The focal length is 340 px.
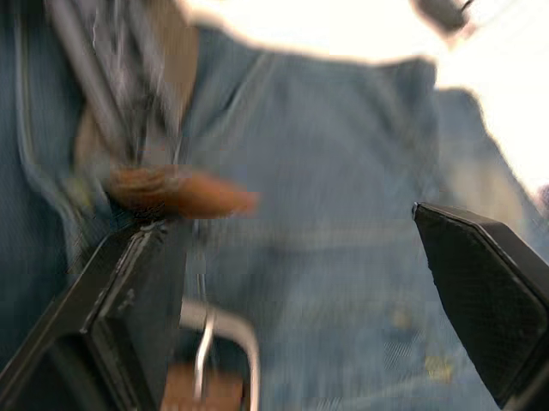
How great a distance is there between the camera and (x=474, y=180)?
333 mm

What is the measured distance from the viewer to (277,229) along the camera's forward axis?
0.168 metres

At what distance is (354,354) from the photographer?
0.152 m

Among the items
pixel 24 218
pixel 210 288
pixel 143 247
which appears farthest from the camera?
pixel 210 288

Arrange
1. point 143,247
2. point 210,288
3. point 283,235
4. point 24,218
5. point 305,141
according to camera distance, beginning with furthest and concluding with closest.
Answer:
point 305,141
point 283,235
point 210,288
point 24,218
point 143,247

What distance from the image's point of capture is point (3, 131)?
114mm

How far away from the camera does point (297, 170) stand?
0.199 meters

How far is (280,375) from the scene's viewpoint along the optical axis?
0.424 ft

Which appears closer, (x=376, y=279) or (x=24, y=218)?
(x=24, y=218)

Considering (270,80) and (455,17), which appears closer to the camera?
(270,80)

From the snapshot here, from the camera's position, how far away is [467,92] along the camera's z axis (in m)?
0.442

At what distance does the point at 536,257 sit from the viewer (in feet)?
0.216

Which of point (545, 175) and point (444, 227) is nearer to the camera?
point (444, 227)

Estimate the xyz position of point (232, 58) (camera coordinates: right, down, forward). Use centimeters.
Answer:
(-2.6, -9.0, 20.9)

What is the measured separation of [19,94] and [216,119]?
0.277 feet

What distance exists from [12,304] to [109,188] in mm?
44

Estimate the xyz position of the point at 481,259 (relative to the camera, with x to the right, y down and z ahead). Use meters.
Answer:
(0.044, 0.012, 0.070)

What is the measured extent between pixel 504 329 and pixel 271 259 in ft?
0.338

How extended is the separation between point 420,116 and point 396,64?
0.206 ft

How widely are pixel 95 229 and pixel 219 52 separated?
0.472ft

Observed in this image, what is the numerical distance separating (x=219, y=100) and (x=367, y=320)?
140 millimetres

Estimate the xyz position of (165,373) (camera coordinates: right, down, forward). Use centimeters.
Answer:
(-2.4, 3.7, 7.3)

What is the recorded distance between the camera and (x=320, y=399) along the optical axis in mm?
133
